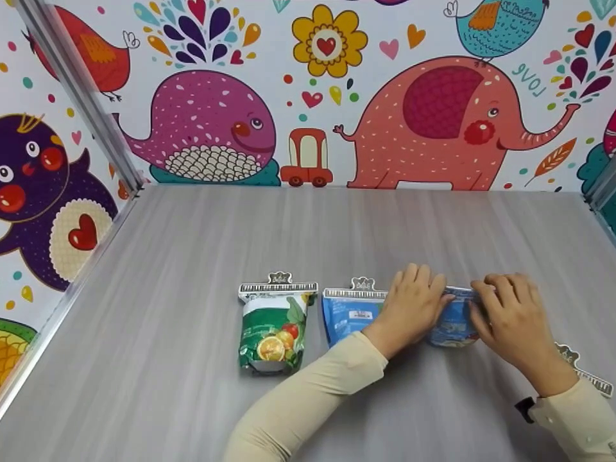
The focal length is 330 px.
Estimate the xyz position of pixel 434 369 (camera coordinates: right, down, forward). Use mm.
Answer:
(210, 229, 546)

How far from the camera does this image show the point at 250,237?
76.1 cm

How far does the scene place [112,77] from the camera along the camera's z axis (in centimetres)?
72.7

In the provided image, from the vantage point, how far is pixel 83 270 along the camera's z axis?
0.786 meters

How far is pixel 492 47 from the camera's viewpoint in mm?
598

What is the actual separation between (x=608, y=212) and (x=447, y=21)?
62.8 centimetres

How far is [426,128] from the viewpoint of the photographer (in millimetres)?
735

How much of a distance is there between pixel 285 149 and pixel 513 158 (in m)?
0.549

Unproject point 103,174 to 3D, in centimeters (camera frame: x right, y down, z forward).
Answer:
(-50.1, -13.9, 85.1)

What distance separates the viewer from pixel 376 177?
85.3cm

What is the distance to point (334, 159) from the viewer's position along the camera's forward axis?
0.829m

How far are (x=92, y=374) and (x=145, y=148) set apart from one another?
20.98 inches

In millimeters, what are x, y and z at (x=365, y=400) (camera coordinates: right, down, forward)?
(92, 265, 525)

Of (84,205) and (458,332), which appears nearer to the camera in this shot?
(458,332)

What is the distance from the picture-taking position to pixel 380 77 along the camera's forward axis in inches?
26.28

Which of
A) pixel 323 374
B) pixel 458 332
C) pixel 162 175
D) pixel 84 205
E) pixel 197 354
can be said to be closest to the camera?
pixel 323 374

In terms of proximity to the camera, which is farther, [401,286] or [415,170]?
[415,170]

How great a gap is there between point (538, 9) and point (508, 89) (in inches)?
5.54

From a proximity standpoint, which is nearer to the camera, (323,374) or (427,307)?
(323,374)

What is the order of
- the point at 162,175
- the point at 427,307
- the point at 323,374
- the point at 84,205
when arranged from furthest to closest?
the point at 162,175, the point at 84,205, the point at 427,307, the point at 323,374

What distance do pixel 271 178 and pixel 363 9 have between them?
442mm

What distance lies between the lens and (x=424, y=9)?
573mm

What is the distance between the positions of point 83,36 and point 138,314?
0.548 metres
